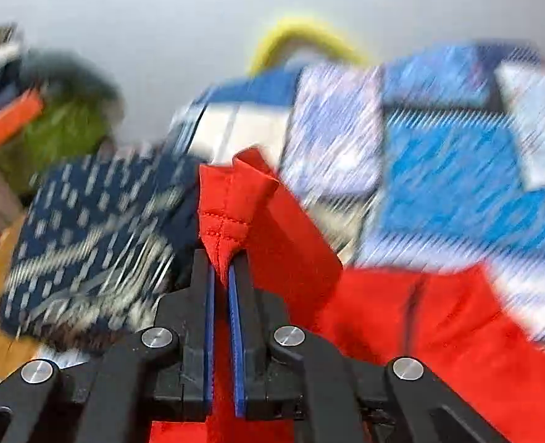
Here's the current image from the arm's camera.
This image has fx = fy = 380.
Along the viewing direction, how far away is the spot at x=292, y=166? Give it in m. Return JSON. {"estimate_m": 0.61}
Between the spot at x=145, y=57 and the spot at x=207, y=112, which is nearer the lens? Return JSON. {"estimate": "spot at x=207, y=112"}
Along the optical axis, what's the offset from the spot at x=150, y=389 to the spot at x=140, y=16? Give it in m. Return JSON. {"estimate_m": 1.22}
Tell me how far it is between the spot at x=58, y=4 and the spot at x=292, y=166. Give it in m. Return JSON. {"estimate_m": 1.42}
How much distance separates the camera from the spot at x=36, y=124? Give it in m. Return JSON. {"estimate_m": 1.27}
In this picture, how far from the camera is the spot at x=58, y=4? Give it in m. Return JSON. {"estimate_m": 1.26}
